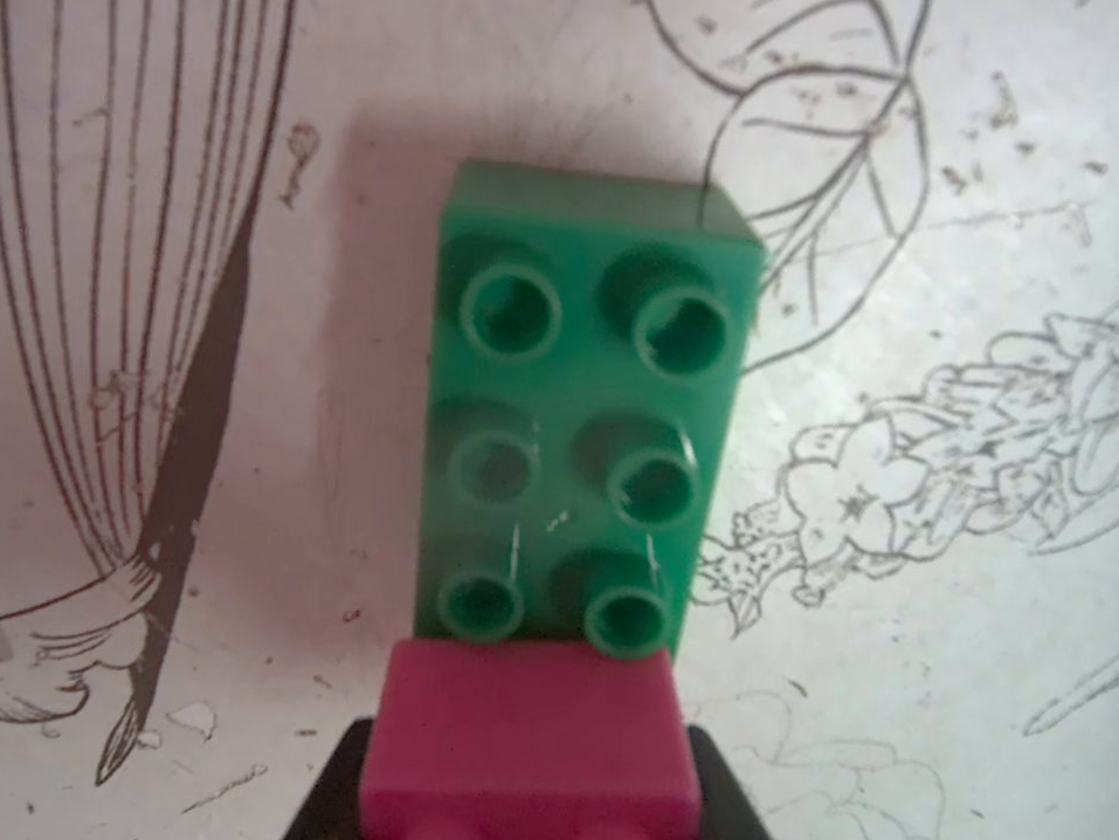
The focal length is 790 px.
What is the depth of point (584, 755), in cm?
7.7
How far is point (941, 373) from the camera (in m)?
0.10
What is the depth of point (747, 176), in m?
0.09
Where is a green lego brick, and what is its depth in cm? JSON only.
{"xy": [594, 277], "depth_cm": 7.7}
